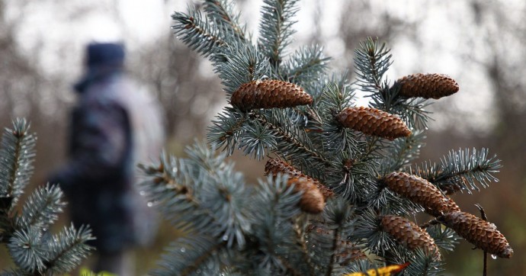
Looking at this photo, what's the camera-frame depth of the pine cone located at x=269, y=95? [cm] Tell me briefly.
Roughly 94 cm.

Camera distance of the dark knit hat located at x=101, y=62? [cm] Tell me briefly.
Estimated at 361 cm.

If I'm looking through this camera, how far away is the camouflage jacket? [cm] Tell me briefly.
That's 328 cm.

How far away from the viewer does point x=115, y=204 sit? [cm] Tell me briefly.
Around 345 cm.

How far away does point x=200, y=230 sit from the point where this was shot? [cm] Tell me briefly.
Roughly 80 cm.

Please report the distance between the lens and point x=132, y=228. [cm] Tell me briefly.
Maybe 350 cm.

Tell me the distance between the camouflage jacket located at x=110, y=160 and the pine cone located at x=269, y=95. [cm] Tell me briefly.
243 cm

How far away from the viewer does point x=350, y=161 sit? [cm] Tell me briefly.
98 cm, roughly.

